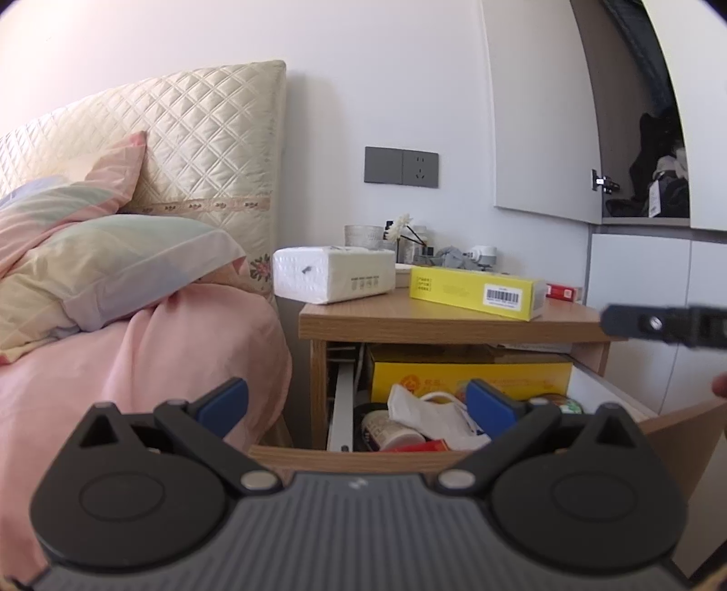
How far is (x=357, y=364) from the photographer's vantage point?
1.226 feet

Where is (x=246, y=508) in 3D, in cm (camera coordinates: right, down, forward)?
(-2.0, 3.7, 4.9)

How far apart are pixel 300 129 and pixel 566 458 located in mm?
774

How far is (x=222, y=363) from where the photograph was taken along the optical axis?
31.6 cm

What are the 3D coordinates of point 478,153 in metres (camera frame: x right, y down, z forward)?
(0.278, -0.352, 0.711)

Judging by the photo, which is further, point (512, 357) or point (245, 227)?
point (245, 227)

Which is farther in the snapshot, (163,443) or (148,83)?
(148,83)

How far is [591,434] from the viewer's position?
0.065 meters

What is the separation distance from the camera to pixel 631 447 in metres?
0.060

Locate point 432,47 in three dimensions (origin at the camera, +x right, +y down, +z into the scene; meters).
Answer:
(0.178, -0.634, 0.649)

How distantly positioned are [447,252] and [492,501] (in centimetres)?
66.4

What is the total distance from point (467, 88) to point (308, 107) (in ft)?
1.283

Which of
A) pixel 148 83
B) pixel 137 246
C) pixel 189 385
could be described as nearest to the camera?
pixel 189 385

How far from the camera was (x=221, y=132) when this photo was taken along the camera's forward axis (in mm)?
545

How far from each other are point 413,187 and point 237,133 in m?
0.395

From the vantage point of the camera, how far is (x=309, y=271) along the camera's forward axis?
348 mm

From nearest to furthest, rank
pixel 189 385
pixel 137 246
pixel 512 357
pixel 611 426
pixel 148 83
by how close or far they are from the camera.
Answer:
pixel 611 426 → pixel 189 385 → pixel 137 246 → pixel 512 357 → pixel 148 83

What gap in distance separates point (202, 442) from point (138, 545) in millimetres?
36

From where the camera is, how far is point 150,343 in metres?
0.243

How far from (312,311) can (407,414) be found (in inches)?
5.12

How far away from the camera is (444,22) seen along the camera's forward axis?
0.632 metres

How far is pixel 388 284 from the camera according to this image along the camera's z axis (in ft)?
1.402

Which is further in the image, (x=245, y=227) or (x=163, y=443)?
(x=245, y=227)
